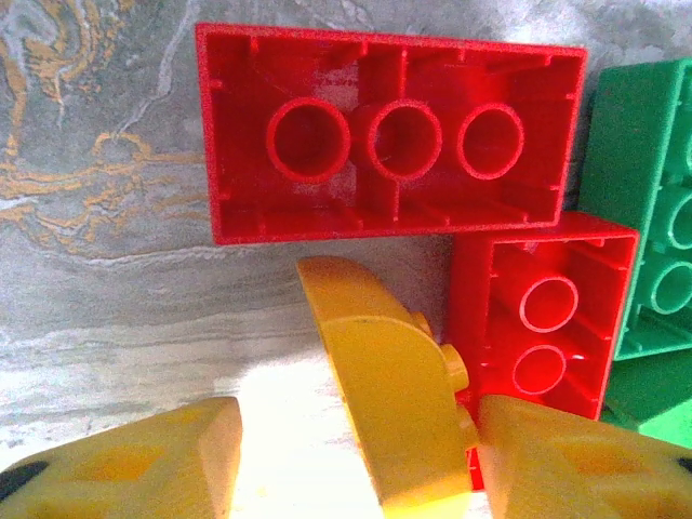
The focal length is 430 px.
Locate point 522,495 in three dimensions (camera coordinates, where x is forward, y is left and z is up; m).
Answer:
(0.069, -0.028, -0.039)

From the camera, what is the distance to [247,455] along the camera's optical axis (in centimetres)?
10.9

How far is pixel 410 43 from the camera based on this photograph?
66 mm

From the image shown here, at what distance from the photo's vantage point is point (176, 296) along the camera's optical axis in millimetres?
91

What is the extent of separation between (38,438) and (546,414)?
10.7cm

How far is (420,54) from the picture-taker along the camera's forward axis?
0.230 ft

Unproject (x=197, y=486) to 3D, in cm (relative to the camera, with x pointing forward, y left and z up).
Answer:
(7.0, 2.6, -3.8)

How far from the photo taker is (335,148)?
70mm

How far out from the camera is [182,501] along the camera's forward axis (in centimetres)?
6.5

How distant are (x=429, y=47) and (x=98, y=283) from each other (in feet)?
0.253

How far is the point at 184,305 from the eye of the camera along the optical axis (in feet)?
0.302

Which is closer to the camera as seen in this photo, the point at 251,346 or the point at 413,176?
the point at 413,176

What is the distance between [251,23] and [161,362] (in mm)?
73

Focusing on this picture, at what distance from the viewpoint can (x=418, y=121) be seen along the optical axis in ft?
0.235

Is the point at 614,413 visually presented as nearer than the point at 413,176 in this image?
No

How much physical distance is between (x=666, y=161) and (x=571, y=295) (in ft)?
0.110
